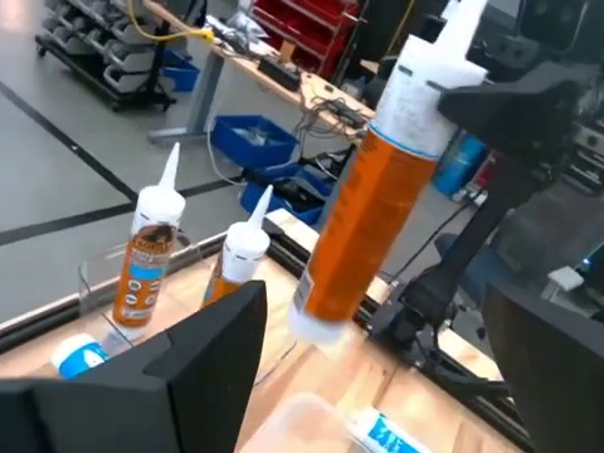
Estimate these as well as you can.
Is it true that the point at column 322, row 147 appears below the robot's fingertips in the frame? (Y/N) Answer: N
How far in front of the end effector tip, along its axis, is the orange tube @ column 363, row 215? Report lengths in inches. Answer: 5.9
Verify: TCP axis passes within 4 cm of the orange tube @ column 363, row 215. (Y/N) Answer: Y
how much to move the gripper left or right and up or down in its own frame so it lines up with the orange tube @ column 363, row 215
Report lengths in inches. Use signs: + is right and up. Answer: [0.1, -0.9]
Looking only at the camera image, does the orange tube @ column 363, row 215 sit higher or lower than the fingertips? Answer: higher
